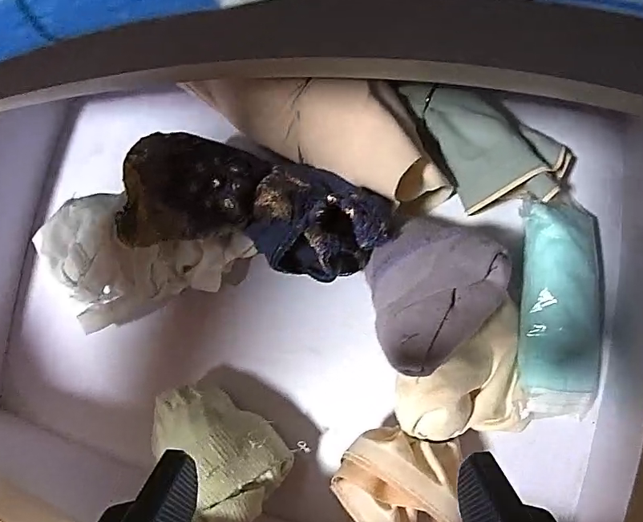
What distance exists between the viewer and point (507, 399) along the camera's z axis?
23.0 cm

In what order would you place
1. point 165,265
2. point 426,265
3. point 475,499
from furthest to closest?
point 165,265, point 426,265, point 475,499

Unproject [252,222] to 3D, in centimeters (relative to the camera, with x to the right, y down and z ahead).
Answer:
(-3.7, -2.1, 26.1)

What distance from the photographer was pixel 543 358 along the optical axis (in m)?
0.223

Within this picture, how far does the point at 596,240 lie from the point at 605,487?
0.418 feet

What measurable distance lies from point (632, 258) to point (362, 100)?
0.159 metres

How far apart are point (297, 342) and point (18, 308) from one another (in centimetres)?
22.7

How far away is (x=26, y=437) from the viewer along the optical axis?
0.281 m

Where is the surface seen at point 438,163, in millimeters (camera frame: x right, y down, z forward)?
(62, -53, 257)

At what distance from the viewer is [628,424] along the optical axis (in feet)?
0.589

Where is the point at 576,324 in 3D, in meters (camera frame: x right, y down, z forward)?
(0.127, 0.029, 0.223)

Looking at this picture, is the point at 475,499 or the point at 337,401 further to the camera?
the point at 337,401

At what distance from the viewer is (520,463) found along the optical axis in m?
0.234

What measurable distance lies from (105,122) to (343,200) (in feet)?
0.747

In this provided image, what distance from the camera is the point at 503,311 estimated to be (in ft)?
0.747

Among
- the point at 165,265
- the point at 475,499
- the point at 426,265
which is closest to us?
the point at 475,499

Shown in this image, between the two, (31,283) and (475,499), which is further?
(31,283)

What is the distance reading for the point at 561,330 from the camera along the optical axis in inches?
8.78

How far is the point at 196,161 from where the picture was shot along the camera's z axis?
0.252m

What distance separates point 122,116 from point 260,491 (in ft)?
0.937

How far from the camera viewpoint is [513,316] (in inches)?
9.13

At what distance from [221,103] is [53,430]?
263 millimetres
